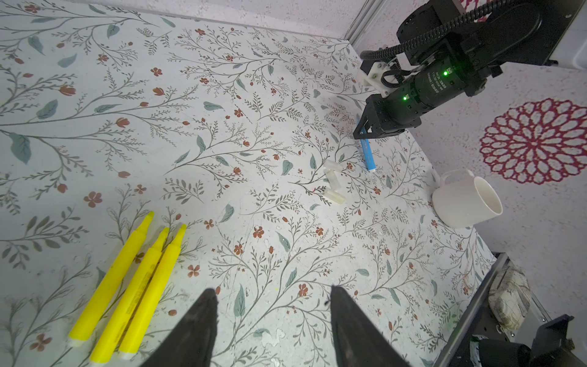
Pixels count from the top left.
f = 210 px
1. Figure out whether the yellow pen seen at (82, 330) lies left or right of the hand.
From what I can see, left.
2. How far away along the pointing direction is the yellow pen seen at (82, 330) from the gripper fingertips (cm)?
4.0 cm from the fingertips.
